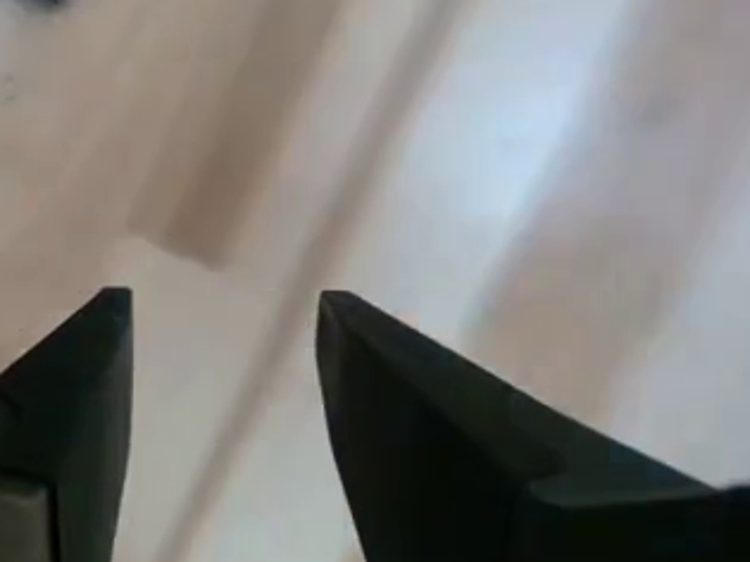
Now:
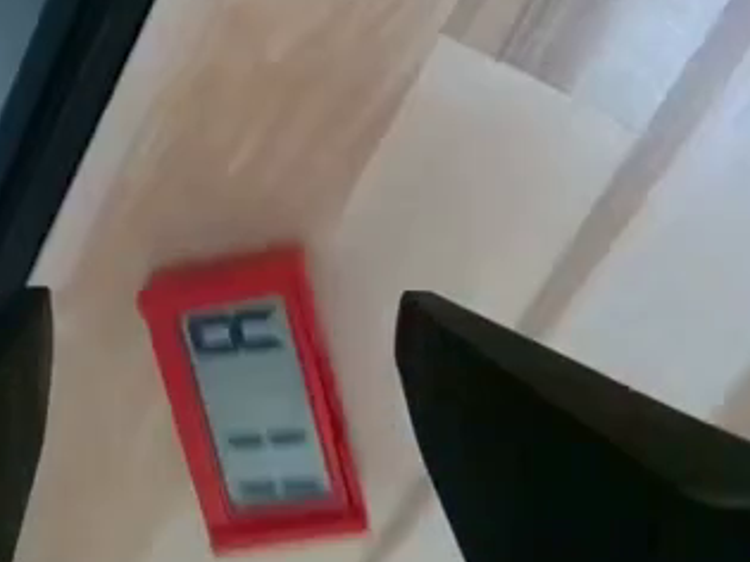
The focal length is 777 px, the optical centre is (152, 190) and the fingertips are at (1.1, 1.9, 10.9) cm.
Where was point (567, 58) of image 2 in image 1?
[215, 245]
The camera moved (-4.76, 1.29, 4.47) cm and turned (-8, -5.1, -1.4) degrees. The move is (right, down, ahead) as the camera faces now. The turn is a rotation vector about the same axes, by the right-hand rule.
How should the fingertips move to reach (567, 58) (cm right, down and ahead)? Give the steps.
Match in image 1: (215, 245)
Lens distortion: small
Corrected for the turn = (215, 245) rotated by (8, 5.1, 1.4) degrees = (285, 139)
Parallax in x = 285 − 567 = -282 px
Pixels from centre = 285 − 152 = 133 px
Depth = (focal length × move right − pixels from centre × move ahead) / parallax = (777 × (-4.76) − 133 × 4.47) / (-282) = (-3698.52 − 594.51) / (-282) = -4293.03 / (-282) = 15.2 cm
Right of the camera = (x − centre x) × depth / focal length = (567 − 152) × 15.2 / 777 = 8.1 cm
Down from the camera = (y − centre y) × depth / focal length = (58 − 190) × 15.2 / 777 = -2.6 cm
Offset = (right, down, depth) − fingertips = (8.1, -2.6, 15.2) − (1.1, 1.9, 10.9) = (7.0, -4.5, 4.3) cm
Between the fingers? no
